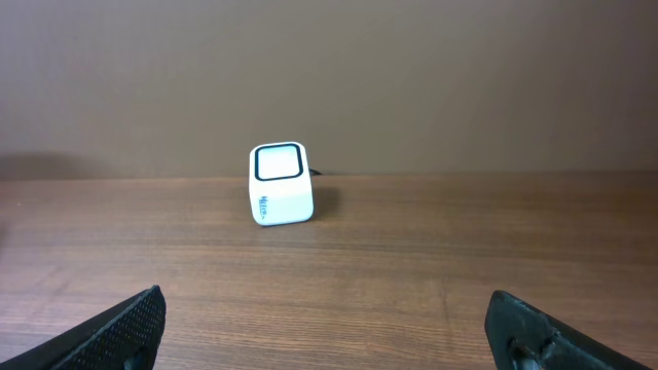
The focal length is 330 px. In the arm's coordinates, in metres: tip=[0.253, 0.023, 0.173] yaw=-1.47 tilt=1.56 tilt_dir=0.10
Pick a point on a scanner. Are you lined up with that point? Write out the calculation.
Scanner: at (279, 183)
Going straight down, the gripper lands: below the image
Error right in the image ≈ -0.079 m
Error up in the image ≈ 0.366 m
Image right, in the arm's axes = (cos(yaw), sin(yaw)) = (cos(-1.47), sin(-1.47)) = (0.101, -0.995)
Image up, in the arm's axes = (-sin(yaw), cos(yaw)) = (0.995, 0.101)
Move = error right · image right + error up · image up = -0.079 · (0.101, -0.995) + 0.366 · (0.995, 0.101) = (0.356, 0.116) m
Target = tip + move = (0.253, 0.023) + (0.356, 0.116) = (0.609, 0.139) m
Length of the move = √(0.356² + 0.116²) = 0.374 m
Lined up (within 0.02 m)? 0.374 ≥ 0.02, so no
